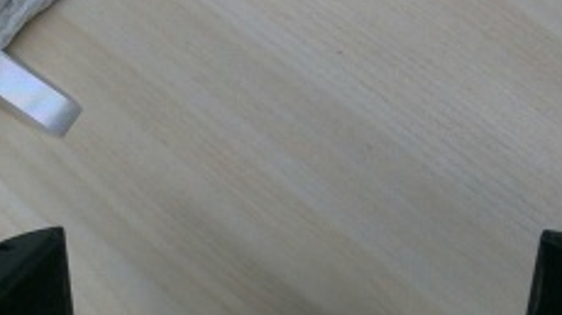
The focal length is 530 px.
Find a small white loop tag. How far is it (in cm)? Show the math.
Pixel: (28, 91)
Edges: (15, 111), (37, 79)
Size in pixels = √((37 - 15)² + (111 - 79)²) = 39 px
Real size ≈ 1.1 cm
Depth = focal length × real size / size in pixels = 530 × 1.1 / 39 = 14.9 cm
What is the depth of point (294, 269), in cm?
14.4
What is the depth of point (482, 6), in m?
0.15
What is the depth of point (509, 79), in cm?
14.6
